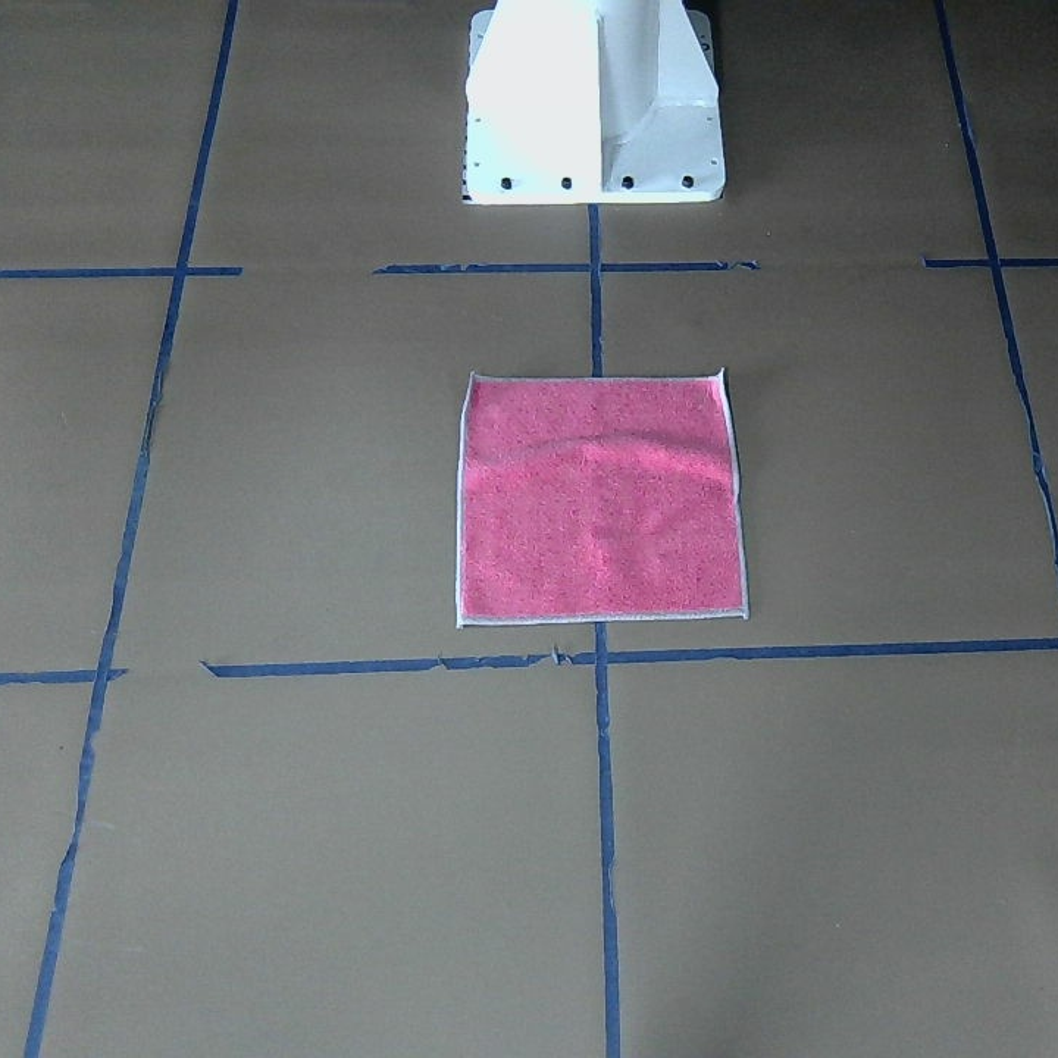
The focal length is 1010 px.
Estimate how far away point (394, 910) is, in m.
0.750
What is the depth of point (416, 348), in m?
0.953
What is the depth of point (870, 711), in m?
0.823
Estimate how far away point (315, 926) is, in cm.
74.5
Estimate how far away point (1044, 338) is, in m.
0.987
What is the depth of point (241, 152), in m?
1.030
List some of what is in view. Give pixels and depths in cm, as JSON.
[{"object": "pink and grey towel", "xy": [581, 498], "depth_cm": 88.8}]
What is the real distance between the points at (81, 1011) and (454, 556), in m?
0.421
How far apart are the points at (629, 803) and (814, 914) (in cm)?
16.1
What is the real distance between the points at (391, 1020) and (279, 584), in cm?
35.4
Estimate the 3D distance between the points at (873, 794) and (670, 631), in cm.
20.8
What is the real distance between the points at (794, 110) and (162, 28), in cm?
69.1
